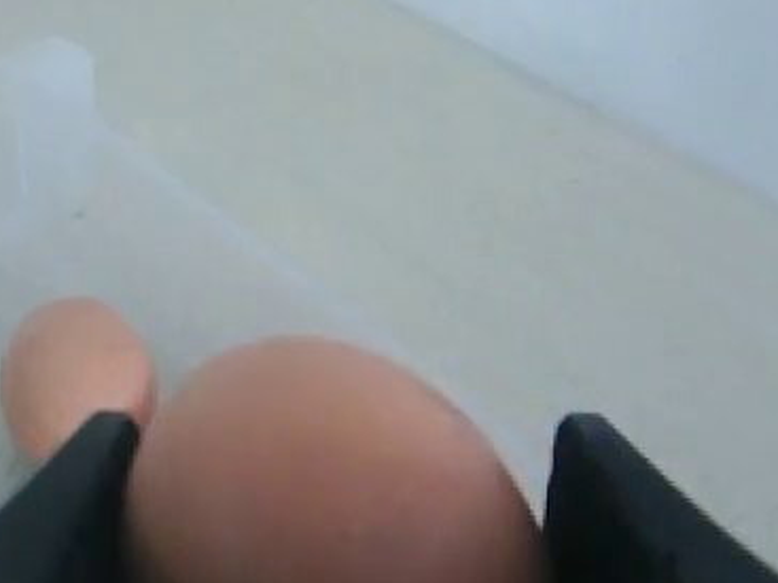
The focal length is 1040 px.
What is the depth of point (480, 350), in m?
0.378
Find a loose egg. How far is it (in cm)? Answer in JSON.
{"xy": [73, 374], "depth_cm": 29.4}
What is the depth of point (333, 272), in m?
0.396
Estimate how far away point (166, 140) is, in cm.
43.8
